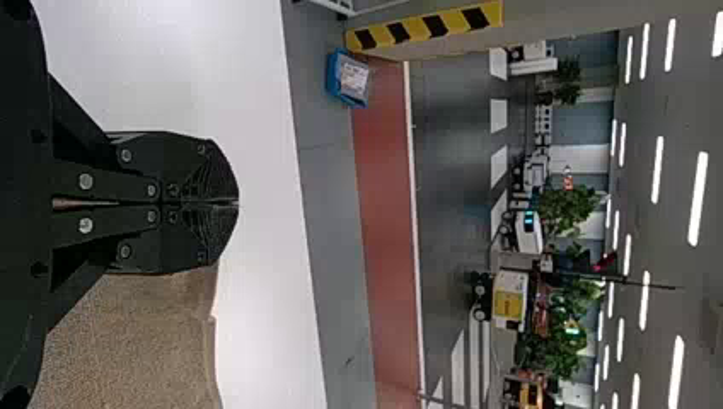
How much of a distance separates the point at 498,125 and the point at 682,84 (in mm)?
2760

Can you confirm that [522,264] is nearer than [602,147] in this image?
Yes

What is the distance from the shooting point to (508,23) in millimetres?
1672

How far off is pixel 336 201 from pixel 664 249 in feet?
22.370

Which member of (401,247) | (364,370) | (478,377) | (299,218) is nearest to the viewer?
(299,218)

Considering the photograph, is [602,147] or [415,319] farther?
[602,147]

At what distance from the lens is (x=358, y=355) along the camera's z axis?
2.237 metres

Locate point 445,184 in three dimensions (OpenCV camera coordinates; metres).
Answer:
(0.883, -0.190, 3.878)

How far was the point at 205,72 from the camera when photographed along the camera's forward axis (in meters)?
0.291

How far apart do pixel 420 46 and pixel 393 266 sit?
1492mm

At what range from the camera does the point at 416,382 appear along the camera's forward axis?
323.3 cm

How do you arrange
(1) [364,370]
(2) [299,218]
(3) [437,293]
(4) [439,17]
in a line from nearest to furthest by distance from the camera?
1. (2) [299,218]
2. (4) [439,17]
3. (1) [364,370]
4. (3) [437,293]

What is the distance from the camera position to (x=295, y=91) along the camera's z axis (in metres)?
1.652

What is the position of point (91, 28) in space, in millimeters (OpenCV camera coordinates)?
(-162, -105, 219)

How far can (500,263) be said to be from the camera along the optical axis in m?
6.510

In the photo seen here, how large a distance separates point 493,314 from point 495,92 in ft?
12.360

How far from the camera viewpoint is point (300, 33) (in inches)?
65.64

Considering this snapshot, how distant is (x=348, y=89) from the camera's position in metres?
1.873

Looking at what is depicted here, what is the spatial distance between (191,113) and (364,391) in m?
2.387

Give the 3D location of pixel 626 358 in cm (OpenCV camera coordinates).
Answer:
(595.7, 350.7, 821.4)

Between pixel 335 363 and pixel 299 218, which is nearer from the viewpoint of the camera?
pixel 299 218

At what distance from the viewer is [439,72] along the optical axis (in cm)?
356.1

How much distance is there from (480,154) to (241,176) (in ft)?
17.936
